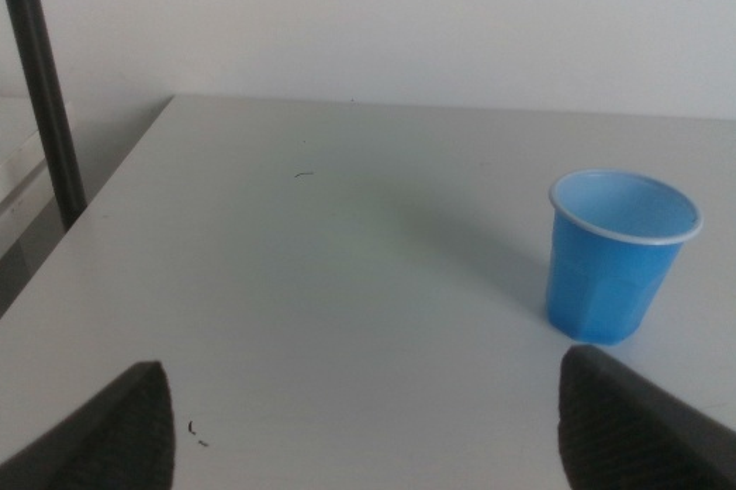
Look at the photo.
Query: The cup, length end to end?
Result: 9.3 cm
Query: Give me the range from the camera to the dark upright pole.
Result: 42.0 cm
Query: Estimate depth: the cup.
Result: 31.4 cm
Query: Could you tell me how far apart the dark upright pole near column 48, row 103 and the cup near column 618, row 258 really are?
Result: 35.9 cm
